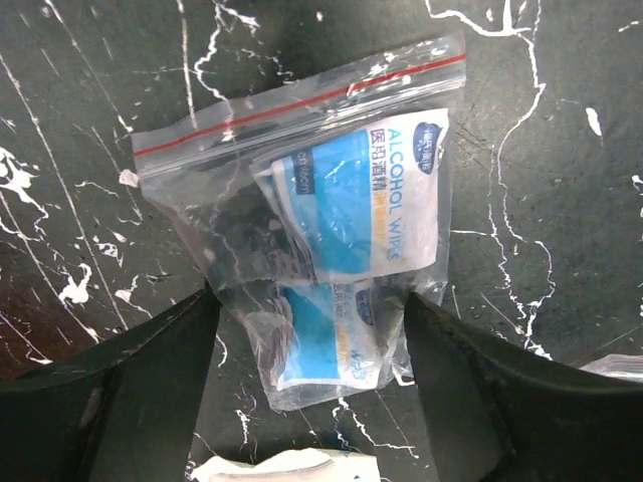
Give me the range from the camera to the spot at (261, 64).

It's 10.7cm away.

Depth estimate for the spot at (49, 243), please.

Estimated at 13.7cm.

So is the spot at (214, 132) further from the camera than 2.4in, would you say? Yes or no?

yes

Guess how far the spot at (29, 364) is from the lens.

17.0cm, roughly.

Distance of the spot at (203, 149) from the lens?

It's roughly 11.9cm from the lens.

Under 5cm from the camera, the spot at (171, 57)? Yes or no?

no

